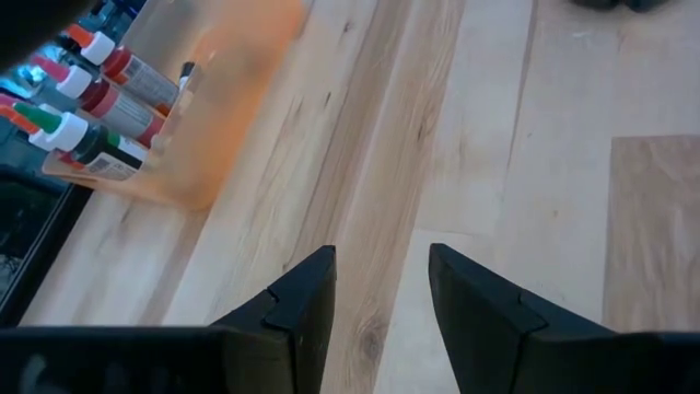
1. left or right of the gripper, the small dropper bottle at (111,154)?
Left.
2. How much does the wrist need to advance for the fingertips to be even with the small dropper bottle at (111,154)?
0.175 metres.
